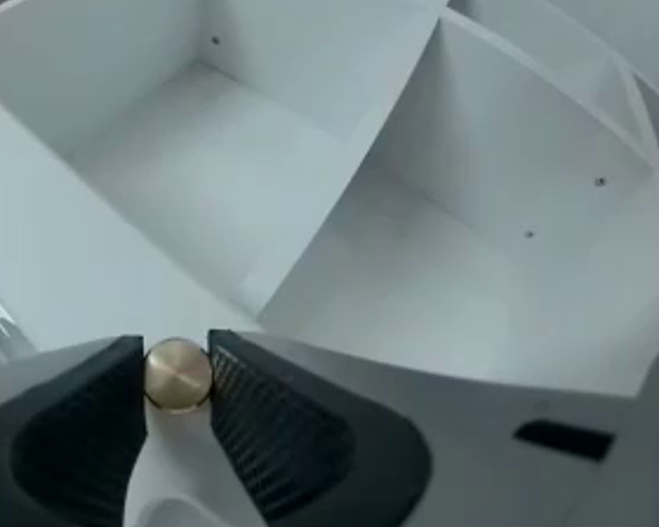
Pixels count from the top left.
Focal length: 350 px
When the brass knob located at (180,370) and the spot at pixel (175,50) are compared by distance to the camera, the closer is the brass knob located at (180,370).
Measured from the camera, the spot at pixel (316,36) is 41.8 cm away.
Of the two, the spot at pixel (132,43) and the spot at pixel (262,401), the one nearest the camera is the spot at pixel (262,401).
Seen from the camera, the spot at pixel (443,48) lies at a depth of 37.4 cm.
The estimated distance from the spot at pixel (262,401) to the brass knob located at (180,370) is 3.2 cm.
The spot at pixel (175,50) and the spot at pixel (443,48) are 36.4 cm apart.
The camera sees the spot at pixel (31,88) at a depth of 23.4 cm.
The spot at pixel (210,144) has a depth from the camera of 45.4 cm.
